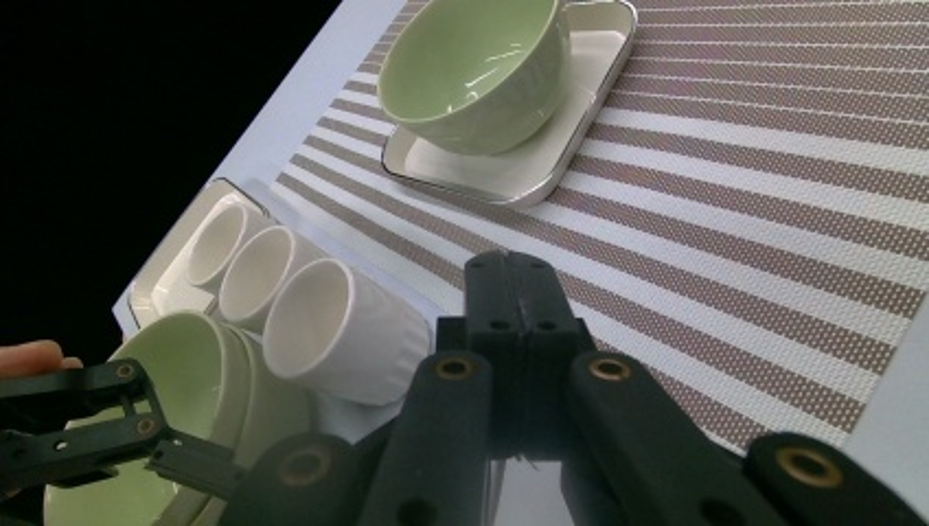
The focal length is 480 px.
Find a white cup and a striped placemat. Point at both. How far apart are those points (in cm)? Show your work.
White cup: pixel (347, 334), depth ≈ 21.3 cm
Striped placemat: pixel (726, 229), depth ≈ 21.0 cm
Difference in the image plane ≈ 17.5 cm
Depth difference = 21.3 − 21.0 = 0.3 cm
Distance = √(difference in the image plane² + depth difference²) = √(17.5² + 0.3²) = 17.5 cm
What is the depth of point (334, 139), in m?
0.433
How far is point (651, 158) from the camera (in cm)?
24.6
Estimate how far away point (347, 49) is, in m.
0.506
